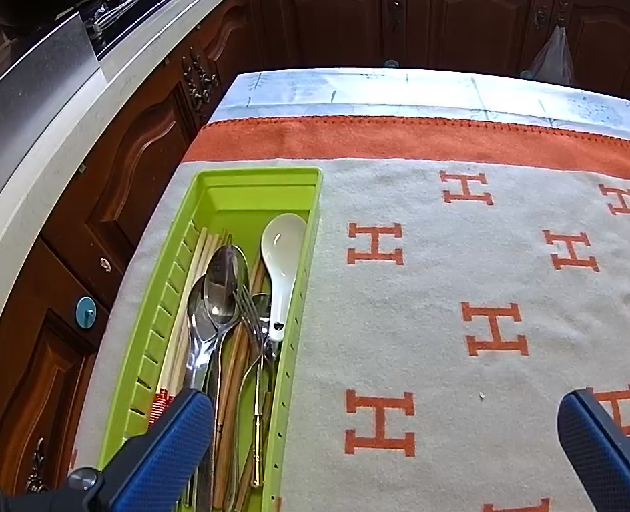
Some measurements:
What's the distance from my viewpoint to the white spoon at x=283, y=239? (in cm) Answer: The depth is 33.5 centimeters.
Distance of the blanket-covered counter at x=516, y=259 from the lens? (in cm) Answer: That's 31.2 centimeters.
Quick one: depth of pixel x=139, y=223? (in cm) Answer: Looks like 53.9 centimeters.
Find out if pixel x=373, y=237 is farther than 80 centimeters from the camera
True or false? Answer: False.
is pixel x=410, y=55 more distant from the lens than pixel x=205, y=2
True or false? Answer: True.
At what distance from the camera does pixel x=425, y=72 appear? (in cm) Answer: Estimated at 51.2 centimeters.
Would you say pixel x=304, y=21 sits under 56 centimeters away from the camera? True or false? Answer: False.
